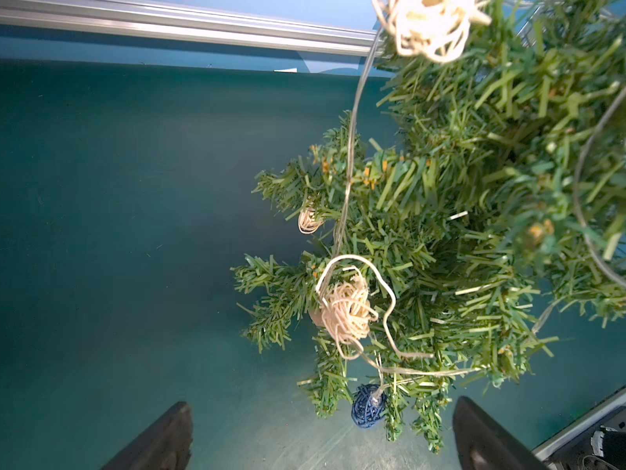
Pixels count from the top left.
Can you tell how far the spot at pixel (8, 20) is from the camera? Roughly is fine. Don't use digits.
Thirty-five centimetres.
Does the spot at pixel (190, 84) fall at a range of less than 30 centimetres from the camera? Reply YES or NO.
NO.
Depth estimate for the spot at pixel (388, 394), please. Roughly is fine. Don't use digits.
Twenty centimetres.
